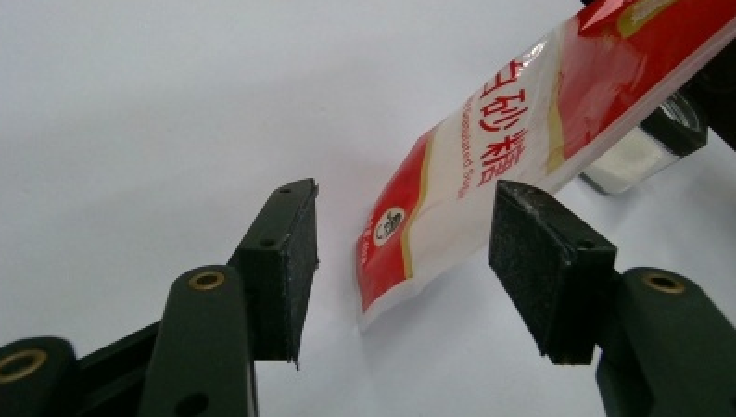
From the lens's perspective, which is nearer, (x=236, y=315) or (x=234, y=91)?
(x=236, y=315)

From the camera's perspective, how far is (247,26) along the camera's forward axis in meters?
0.288

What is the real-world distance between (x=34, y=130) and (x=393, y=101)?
0.224m

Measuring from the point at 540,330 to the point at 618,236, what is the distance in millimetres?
320

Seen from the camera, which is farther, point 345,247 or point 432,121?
point 432,121

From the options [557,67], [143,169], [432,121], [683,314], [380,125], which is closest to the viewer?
[683,314]

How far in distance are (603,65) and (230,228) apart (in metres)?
0.178

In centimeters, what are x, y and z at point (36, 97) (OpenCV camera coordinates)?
(-17.1, -5.7, 20.4)

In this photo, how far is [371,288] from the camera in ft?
0.642

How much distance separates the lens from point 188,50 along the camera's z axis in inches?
10.10

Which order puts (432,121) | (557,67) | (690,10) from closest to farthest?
(690,10) < (557,67) < (432,121)

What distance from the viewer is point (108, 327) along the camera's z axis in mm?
171

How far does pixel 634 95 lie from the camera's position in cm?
9.3

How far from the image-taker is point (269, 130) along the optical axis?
0.825 feet

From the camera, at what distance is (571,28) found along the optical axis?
13.7cm

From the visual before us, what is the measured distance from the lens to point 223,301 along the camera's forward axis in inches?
2.65

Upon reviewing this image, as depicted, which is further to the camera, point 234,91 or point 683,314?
point 234,91

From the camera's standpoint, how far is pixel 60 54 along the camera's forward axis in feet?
0.724

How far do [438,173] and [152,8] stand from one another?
0.224 metres

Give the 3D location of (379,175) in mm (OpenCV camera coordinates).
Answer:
(7, -22, 270)

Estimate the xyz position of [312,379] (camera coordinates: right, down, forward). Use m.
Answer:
(-0.026, 0.081, 0.191)

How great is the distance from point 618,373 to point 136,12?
31.0 cm

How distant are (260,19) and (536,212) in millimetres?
279
